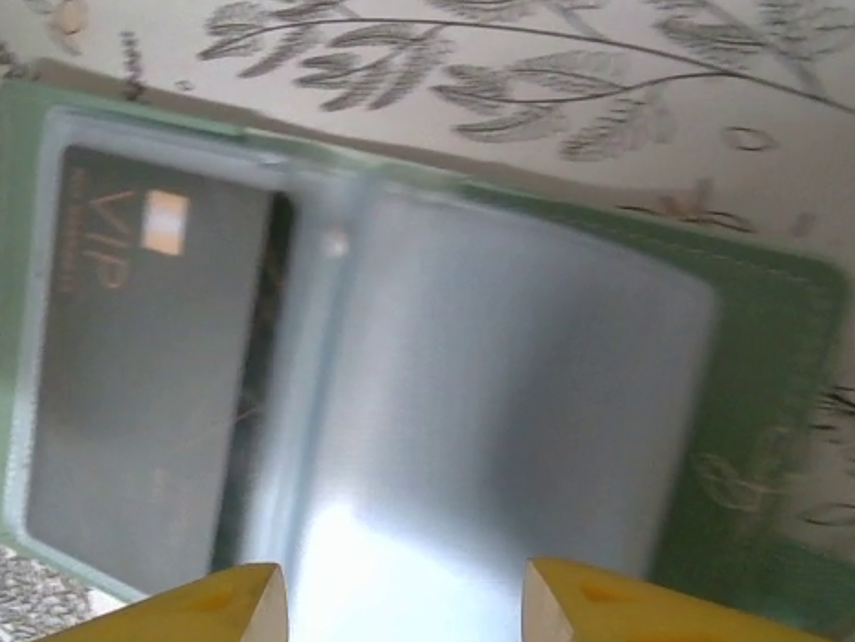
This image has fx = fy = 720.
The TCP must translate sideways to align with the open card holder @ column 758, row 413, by 0.05 meters right.
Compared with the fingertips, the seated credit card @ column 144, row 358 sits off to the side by 0.05 meters left.
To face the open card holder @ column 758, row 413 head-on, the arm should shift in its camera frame up.
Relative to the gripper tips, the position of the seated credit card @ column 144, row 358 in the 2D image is higher.
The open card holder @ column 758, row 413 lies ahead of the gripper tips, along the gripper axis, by 0.02 meters.
